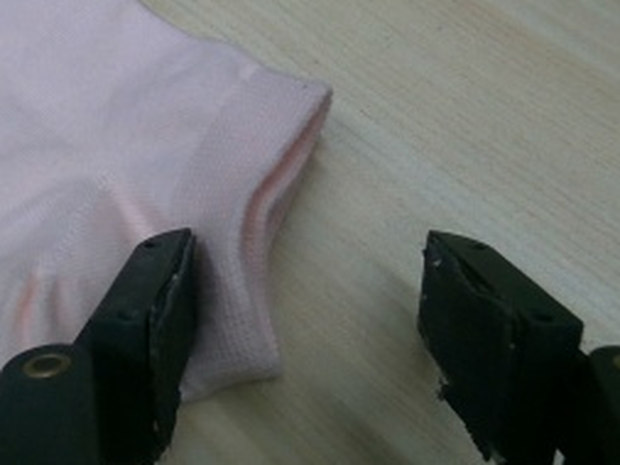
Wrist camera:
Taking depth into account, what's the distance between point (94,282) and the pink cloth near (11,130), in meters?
0.041 m
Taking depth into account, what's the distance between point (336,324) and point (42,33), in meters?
0.101 m
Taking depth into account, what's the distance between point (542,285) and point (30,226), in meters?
0.107 m
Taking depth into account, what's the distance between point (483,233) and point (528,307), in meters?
0.052 m
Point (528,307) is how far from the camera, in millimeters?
72 mm
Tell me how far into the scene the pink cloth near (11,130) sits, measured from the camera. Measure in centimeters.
11.0 cm
